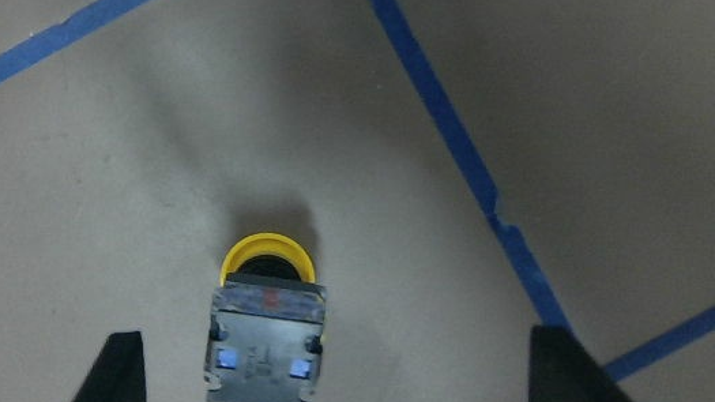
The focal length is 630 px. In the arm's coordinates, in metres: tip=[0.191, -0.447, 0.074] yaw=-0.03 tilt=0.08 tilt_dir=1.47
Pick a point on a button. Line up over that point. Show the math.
Button: at (264, 331)
Going straight down, the gripper lands at: (322, 294)
Offset right in the picture ≈ -0.019 m
Offset up in the picture ≈ -0.008 m
Picture right, in the arm's axes = (cos(yaw), sin(yaw)) = (cos(-0.03), sin(-0.03)) = (1.000, -0.030)
Picture up, in the arm's axes = (-sin(yaw), cos(yaw)) = (0.030, 1.000)
Move = offset right × picture right + offset up × picture up = -0.019 × (1.000, -0.030) + (-0.008) × (0.030, 1.000) = (-0.019, -0.007) m
Target = tip + move = (0.191, -0.447) + (-0.019, -0.007) = (0.172, -0.454) m
Length of the move = √((-0.019)² + (-0.007)²) = 0.02025 m
Lined up to begin with (within 0.02 m)? 0.02025 ≥ 0.02, so no
